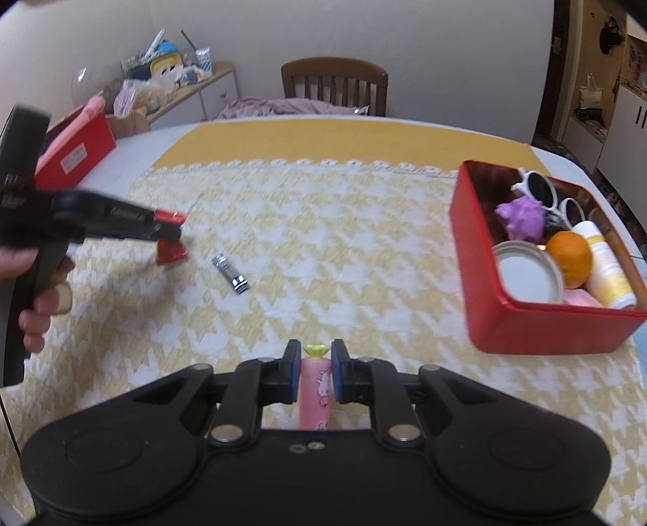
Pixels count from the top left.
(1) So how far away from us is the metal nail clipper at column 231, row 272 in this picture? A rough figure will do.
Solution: 27 centimeters or so.
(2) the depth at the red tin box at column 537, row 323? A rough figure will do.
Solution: The red tin box at column 537, row 323 sits about 16 centimeters away.
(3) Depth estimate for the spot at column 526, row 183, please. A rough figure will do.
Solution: 25 centimeters.
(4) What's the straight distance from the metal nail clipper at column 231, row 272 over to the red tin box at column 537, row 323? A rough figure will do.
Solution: About 25 centimeters.
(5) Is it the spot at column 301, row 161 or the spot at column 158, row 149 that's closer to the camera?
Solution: the spot at column 301, row 161
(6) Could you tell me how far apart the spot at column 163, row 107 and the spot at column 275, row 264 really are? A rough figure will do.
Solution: Just about 73 centimeters.
